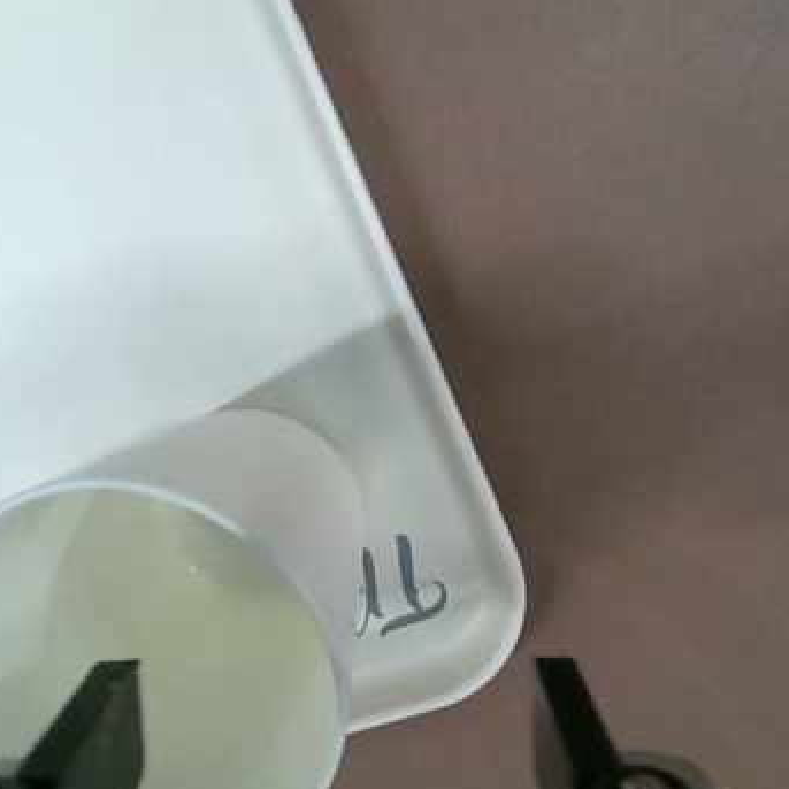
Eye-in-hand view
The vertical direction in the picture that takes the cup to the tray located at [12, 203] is up.
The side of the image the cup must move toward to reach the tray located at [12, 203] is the left.
